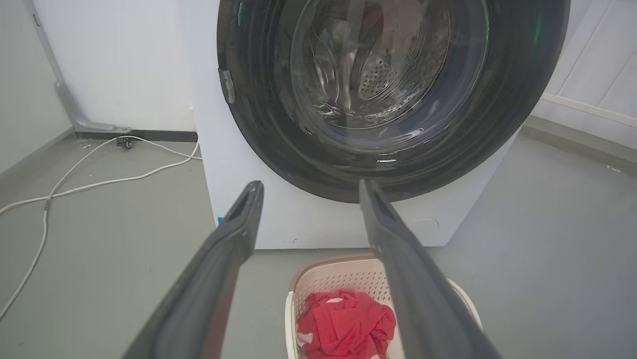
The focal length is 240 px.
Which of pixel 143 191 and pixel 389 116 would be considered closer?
pixel 389 116

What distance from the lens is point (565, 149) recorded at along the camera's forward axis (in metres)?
1.330

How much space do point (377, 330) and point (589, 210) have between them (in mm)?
1073

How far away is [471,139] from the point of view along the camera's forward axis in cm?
44.4

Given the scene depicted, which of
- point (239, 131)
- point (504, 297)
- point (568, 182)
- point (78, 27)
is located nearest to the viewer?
point (239, 131)

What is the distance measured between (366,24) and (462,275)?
0.657 meters

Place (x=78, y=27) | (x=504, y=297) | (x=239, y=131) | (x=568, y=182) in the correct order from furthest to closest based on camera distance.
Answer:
(x=568, y=182), (x=78, y=27), (x=504, y=297), (x=239, y=131)

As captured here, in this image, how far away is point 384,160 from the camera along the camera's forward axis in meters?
0.482

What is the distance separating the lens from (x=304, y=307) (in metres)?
0.505

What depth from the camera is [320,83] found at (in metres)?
0.442

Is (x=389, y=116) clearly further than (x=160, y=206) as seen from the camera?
No

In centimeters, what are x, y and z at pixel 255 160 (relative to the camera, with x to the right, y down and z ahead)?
(-12.2, -2.2, 47.3)

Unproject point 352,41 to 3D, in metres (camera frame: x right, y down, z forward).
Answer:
(0.057, -0.221, 0.409)

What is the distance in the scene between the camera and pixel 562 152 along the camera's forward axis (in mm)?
1296

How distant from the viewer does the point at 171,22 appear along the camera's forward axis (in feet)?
2.613

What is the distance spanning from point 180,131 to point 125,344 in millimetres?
842

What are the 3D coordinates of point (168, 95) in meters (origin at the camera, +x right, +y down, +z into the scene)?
(-0.606, -0.311, 0.978)

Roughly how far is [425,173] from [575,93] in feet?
5.221

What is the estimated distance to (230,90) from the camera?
353 mm

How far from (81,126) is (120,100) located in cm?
21.5

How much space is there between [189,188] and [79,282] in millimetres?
389

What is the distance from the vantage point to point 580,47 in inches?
47.49
